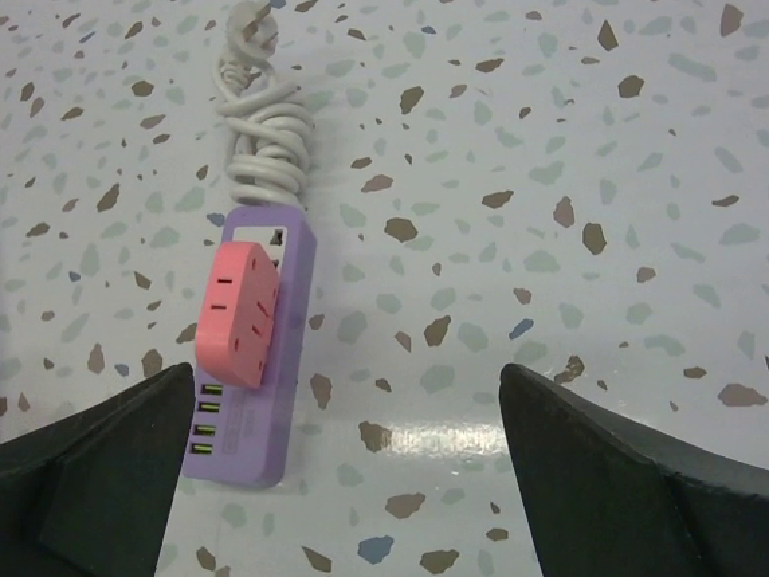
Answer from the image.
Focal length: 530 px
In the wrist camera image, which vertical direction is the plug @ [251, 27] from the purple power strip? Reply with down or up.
up
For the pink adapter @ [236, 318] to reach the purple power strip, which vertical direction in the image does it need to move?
down
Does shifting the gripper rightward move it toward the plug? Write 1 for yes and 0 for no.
0
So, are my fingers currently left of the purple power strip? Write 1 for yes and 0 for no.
0
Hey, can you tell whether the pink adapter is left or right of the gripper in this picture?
left
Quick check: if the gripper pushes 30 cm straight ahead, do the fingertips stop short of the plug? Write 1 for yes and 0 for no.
0
